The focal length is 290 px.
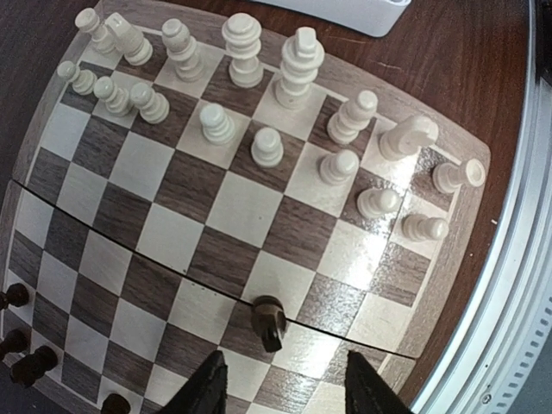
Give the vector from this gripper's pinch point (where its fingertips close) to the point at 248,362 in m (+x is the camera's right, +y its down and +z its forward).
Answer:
(-0.020, 0.027, 0.051)

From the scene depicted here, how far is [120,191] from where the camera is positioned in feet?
0.46

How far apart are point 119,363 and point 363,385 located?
0.478 feet

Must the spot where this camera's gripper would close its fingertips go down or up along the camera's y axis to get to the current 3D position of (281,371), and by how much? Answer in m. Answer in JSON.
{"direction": "down", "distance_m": 0.033}

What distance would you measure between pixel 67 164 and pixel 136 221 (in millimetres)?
59

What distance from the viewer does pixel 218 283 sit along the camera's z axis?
0.14 m

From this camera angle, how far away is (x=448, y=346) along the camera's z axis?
0.585 feet

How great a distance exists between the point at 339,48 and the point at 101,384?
27.1cm

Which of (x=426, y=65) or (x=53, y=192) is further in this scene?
(x=426, y=65)

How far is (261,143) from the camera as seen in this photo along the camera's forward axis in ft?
0.39

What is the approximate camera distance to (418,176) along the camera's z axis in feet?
0.49

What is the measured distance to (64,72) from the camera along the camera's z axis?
0.11 m

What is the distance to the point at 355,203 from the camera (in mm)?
147

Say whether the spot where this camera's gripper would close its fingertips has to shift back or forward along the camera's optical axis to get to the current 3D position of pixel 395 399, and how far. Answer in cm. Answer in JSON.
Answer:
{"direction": "back", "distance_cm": 3.2}

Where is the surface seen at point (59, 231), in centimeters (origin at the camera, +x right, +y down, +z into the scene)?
(-13.2, 0.9, 13.6)

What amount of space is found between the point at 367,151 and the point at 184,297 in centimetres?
12.3

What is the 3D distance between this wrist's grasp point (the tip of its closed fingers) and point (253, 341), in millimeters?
56

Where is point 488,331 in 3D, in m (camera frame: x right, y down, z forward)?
(0.163, 0.092, 0.179)

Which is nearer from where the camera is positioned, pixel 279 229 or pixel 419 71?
pixel 279 229

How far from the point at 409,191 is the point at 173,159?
12.6cm

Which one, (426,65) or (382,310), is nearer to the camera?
(382,310)

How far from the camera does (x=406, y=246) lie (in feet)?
0.49

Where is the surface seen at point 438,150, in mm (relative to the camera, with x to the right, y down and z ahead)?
(90, -38, 150)

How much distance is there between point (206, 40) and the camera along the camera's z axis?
14.1cm

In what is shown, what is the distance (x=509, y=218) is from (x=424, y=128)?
0.14 meters
